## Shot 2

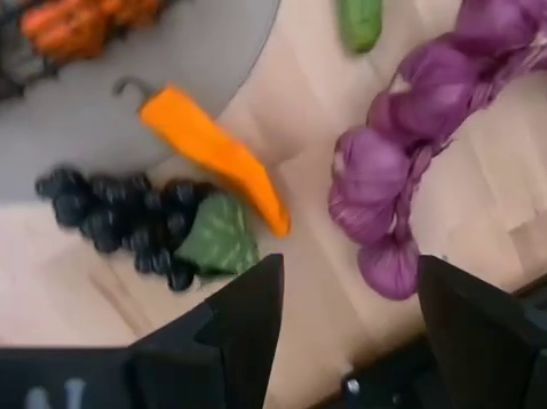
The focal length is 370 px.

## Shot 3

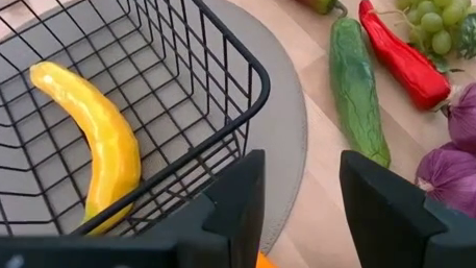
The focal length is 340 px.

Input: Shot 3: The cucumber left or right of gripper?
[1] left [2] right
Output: 2
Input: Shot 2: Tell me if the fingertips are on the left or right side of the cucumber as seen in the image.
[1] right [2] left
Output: 2
